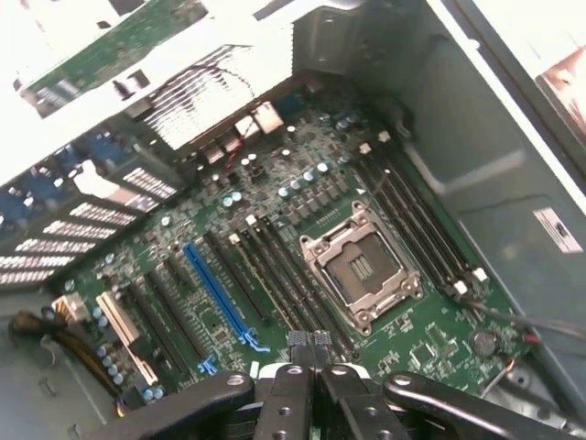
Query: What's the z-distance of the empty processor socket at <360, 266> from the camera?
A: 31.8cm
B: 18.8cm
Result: A
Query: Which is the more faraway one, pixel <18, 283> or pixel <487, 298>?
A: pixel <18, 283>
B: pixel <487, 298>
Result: B
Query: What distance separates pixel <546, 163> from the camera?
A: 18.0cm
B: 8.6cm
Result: A
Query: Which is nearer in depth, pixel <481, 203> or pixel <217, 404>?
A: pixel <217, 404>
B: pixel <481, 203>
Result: A
